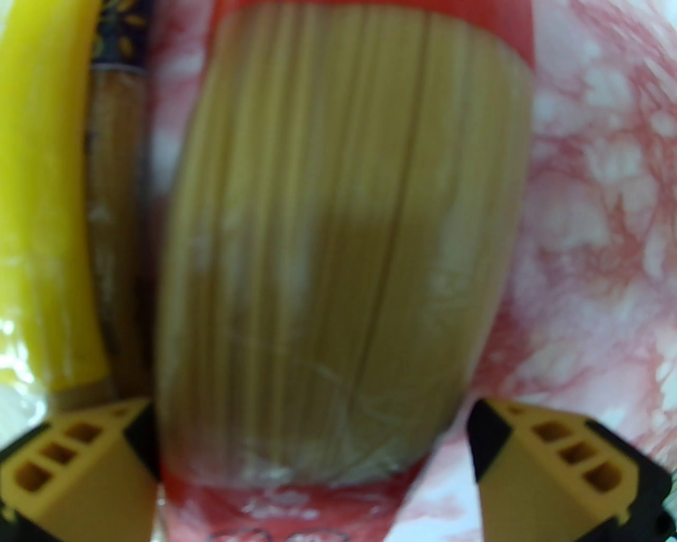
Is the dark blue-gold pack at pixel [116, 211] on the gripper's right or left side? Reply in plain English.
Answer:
It's left for the dark blue-gold pack at pixel [116, 211].
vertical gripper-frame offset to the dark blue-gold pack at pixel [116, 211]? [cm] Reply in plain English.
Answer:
It's 5.6 cm up.
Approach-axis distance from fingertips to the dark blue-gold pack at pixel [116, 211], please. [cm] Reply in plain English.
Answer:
Around 2.5 cm to go.
